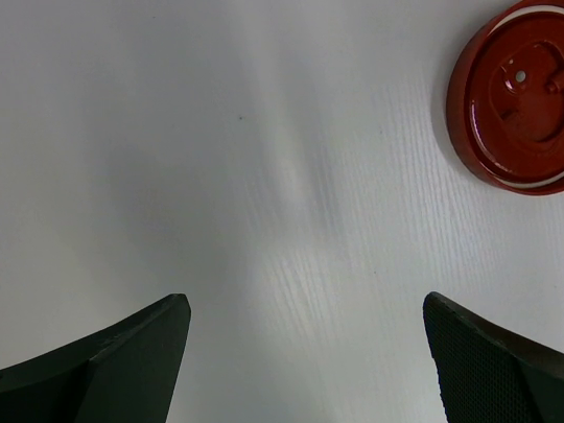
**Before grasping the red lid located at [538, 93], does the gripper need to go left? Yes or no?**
No.

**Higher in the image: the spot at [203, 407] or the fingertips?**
The fingertips.

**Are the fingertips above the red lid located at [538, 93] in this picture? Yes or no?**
No.

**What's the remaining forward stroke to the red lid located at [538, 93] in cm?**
16.1

